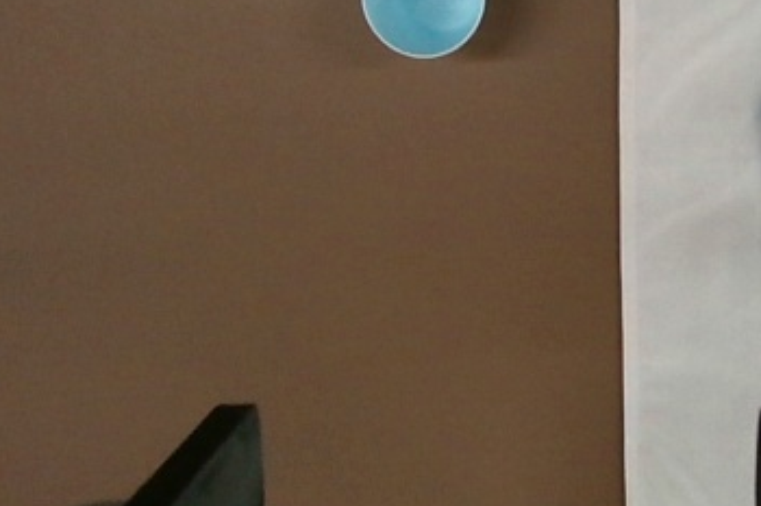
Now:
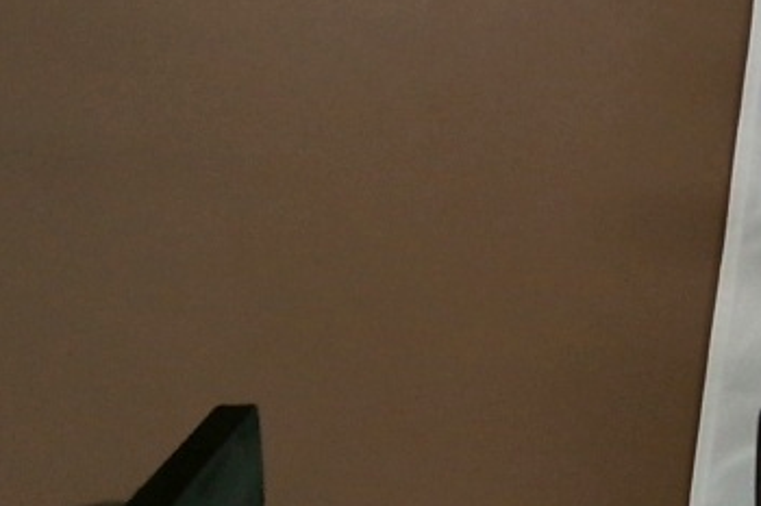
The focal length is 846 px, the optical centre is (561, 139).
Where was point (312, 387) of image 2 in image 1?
[260, 217]
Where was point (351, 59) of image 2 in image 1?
out of view
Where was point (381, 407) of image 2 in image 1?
[327, 226]
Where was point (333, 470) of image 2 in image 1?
[290, 293]
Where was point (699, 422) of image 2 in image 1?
[618, 198]
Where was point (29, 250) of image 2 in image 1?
out of view
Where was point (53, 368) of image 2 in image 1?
[13, 235]
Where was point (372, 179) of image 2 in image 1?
[292, 10]
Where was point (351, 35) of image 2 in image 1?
out of view
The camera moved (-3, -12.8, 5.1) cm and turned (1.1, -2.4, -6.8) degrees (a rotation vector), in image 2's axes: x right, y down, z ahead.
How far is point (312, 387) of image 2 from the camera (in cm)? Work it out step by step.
Same point in image 1: (260, 217)
Lens distortion: small
Without the rotation = (260, 217) rotated by (-1.1, 2.4, 6.8) degrees = (291, 198)
Shift in y = 198 - 387 = -189 px
Pixels from centre = 198 - 139 = 59 px
Depth = (focal length · move down - pixels from centre · move ahead) / shift = (846 · (-12.8) - 59 · 5.1) / (-189) = (-10828.8 - 300.9) / (-189) = -11129.7 / (-189) = 58.9 cm
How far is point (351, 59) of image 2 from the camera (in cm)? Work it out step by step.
Same point in image 1: out of view, so can't triangulate
Depth ≈ 55.1 cm
